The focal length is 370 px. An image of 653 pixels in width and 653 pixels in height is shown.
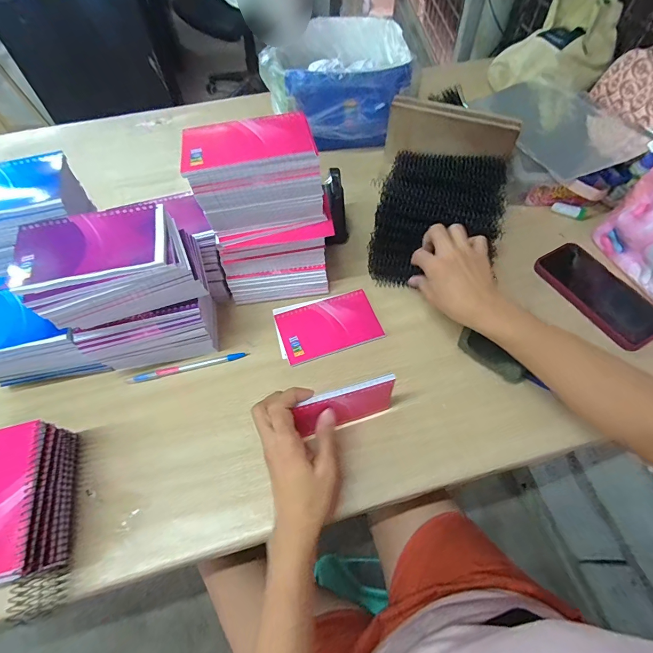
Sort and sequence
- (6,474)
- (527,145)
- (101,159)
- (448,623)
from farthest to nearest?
(527,145), (101,159), (448,623), (6,474)

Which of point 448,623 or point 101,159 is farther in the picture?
point 101,159

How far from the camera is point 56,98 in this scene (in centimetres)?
200.4

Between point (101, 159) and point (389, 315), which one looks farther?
point (101, 159)

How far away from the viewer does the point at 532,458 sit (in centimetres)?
40.7

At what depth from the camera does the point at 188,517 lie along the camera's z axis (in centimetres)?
39.2

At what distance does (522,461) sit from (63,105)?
268.4cm

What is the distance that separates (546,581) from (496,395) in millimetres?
1049

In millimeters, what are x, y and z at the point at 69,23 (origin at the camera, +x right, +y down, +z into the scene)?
(-1233, -1456, 1787)

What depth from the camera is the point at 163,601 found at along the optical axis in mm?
1149

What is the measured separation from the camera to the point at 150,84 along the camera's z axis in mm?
2045

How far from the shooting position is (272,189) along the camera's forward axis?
0.392 metres

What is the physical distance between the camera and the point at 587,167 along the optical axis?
0.844 meters

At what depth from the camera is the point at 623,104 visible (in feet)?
1.982

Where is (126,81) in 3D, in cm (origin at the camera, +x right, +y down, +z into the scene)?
(-108.7, -132.7, 201.8)

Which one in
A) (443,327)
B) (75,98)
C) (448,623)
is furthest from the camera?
(75,98)

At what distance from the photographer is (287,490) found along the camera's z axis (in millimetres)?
344

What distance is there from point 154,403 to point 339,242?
1.119 ft

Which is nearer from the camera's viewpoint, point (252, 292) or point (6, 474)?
point (6, 474)

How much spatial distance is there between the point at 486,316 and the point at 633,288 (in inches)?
11.31

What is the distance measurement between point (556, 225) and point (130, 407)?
27.14 inches

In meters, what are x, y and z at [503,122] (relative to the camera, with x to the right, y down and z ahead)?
(0.265, -0.306, 0.558)

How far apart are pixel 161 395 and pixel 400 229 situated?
38.5 cm
